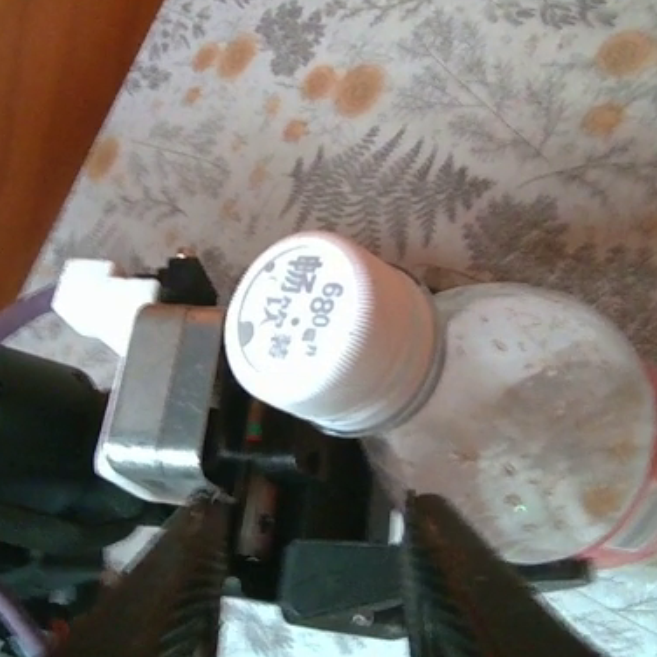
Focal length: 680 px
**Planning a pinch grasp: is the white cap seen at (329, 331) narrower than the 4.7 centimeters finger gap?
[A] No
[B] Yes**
[B] Yes

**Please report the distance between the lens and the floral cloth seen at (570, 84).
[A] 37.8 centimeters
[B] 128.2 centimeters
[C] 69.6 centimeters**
[A] 37.8 centimeters

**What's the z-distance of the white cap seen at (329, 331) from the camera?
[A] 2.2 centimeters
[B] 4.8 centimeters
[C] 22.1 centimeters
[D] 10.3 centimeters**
[D] 10.3 centimeters

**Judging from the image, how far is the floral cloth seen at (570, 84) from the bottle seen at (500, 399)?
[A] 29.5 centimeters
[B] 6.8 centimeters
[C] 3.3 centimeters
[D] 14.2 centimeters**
[A] 29.5 centimeters

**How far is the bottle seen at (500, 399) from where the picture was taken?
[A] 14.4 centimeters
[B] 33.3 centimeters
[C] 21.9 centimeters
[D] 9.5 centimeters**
[A] 14.4 centimeters

